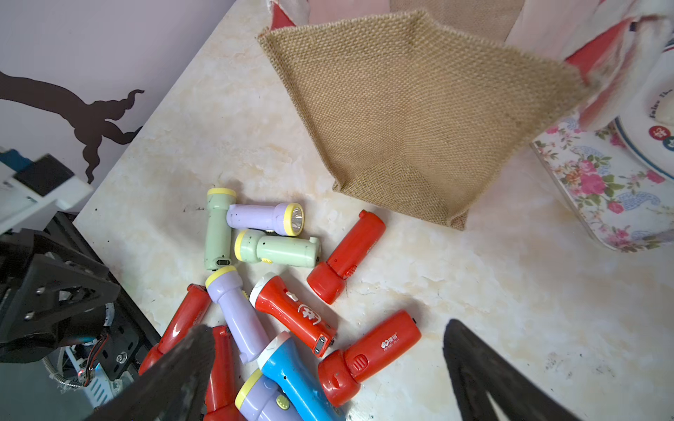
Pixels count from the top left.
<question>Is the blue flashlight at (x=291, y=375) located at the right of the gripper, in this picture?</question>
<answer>No.</answer>
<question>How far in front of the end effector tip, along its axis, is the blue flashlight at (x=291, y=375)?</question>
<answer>That'd be 10.0 cm.</answer>
